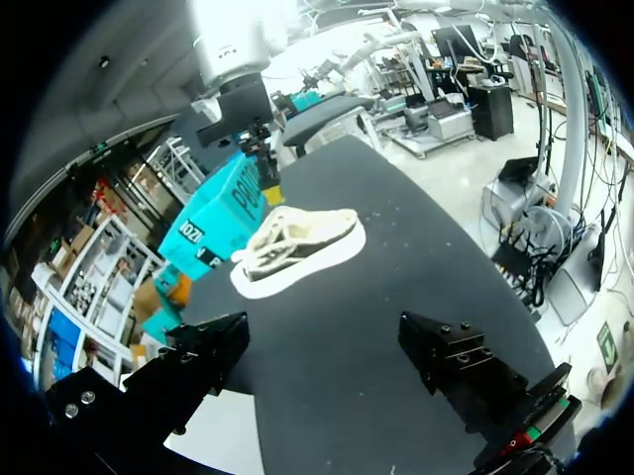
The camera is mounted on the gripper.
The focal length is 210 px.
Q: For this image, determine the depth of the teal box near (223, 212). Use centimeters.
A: ~45cm
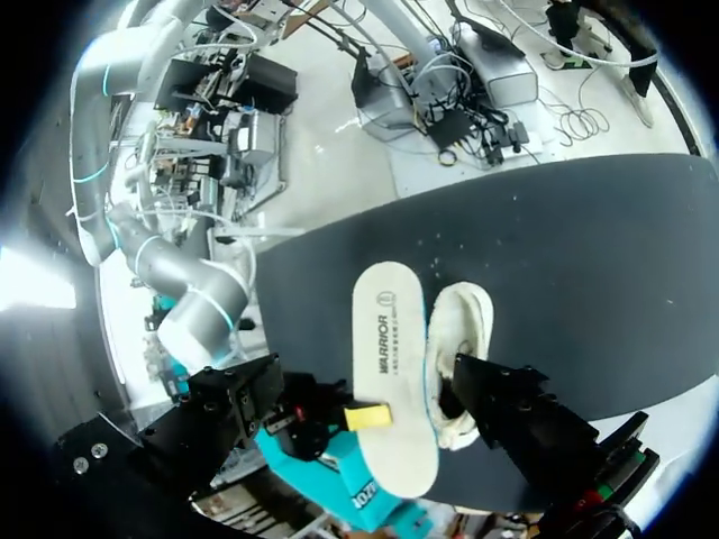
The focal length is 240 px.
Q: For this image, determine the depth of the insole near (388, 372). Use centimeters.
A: ~19cm
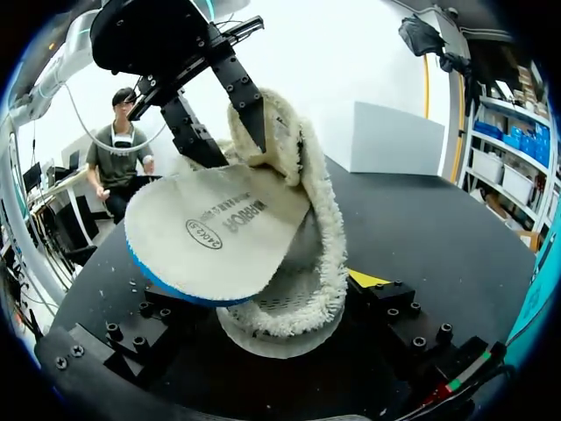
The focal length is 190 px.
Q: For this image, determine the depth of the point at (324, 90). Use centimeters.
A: ~128cm
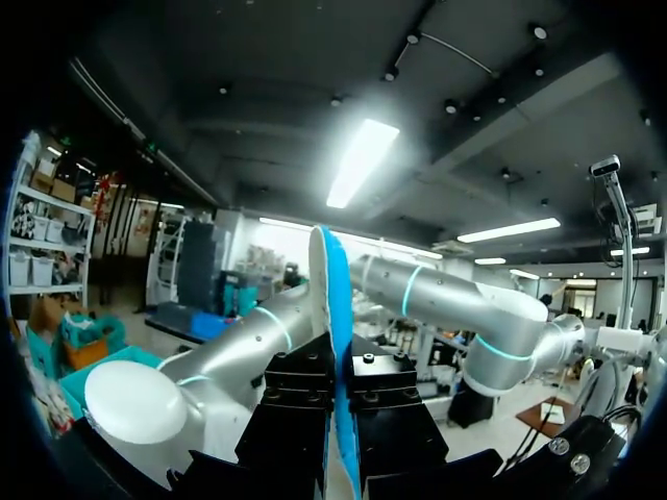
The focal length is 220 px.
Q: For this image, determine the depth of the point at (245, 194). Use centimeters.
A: ~465cm
